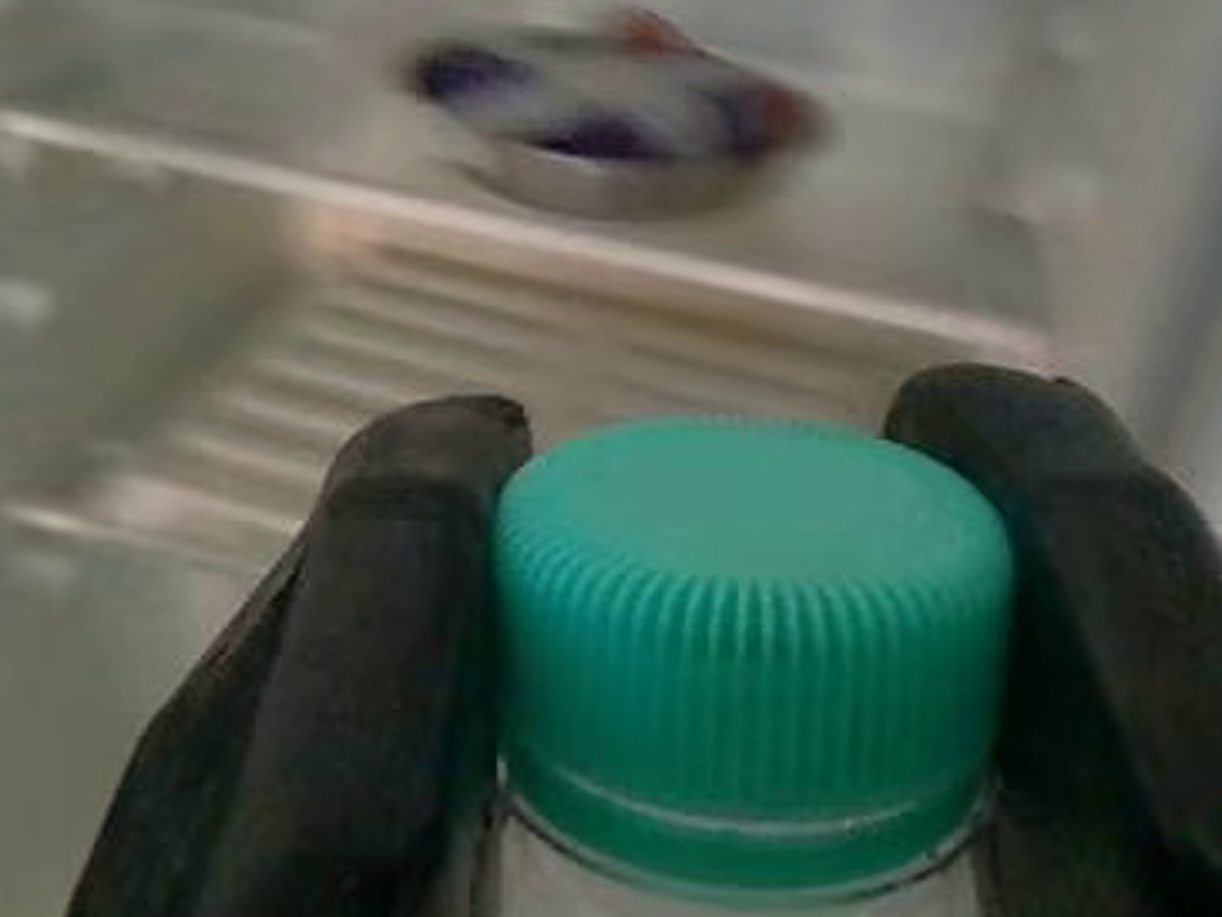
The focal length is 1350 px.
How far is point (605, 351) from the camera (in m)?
0.747
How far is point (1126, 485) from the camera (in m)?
0.076
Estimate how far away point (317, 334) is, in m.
0.724
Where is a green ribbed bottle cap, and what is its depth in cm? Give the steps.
Location: (753, 609)
Edges: (504, 644), (1000, 671)
Apparent span = √((1000 − 504)² + (671 − 644)²) = 497 px
Physical span ≈ 2.7 cm
Distance from the camera = focal length × physical span / apparent span = 1350 × 2.7 / 497 = 7.3 cm
